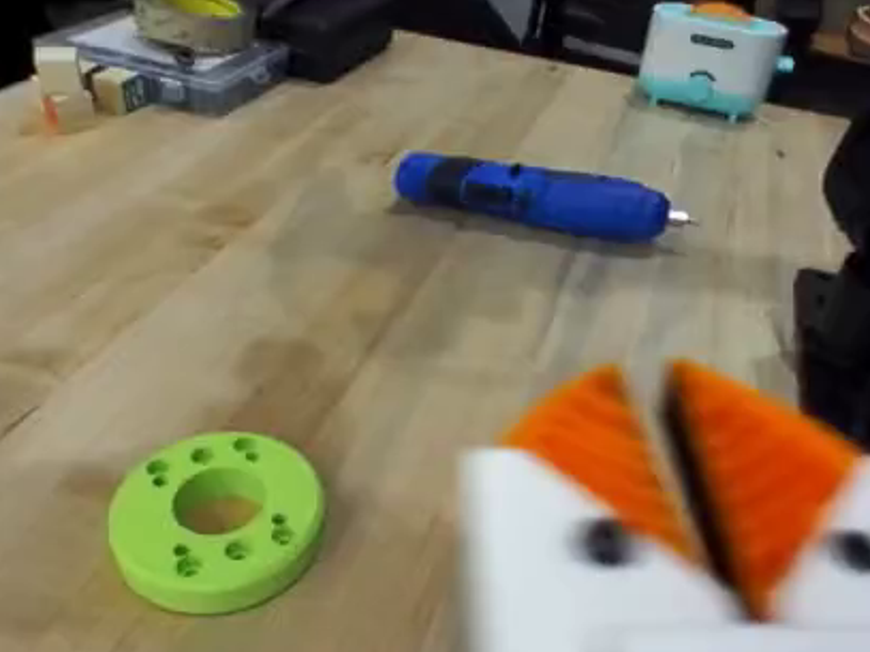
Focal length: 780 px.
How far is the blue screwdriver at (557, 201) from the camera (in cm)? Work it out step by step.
True size ~ 23.0 cm
Edges: (395, 178), (689, 220)
Size in pixels = sqrt((689 - 395)**2 + (220 - 178)**2) = 297 px
Depth = focal length * true size / size in pixels = 780 * 23.0 / 297 = 60.4 cm
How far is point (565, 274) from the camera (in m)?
0.542
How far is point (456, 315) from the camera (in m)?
0.489
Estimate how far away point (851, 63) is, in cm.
137.8
